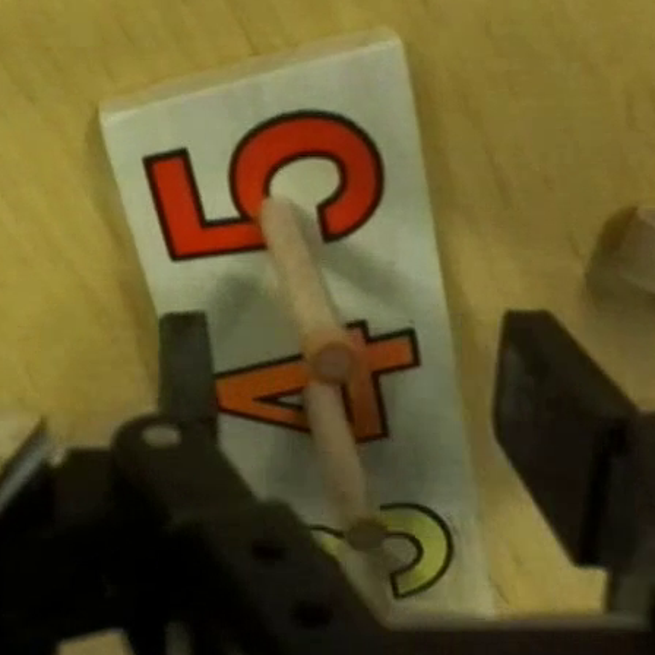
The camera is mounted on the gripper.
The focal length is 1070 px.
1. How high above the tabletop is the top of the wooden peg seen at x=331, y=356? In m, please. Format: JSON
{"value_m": 0.026}
